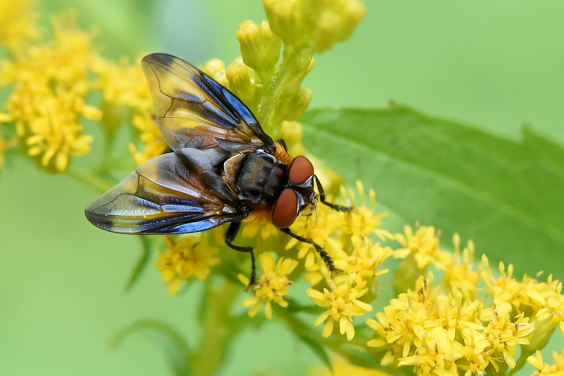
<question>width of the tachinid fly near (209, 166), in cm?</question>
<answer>1.0 cm</answer>
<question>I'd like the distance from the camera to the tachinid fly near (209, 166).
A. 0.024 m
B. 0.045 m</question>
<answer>B.</answer>
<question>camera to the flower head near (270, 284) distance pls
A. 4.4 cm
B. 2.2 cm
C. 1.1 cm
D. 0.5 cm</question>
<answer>A.</answer>
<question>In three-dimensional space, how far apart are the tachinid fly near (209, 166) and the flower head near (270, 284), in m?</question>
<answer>0.007 m</answer>
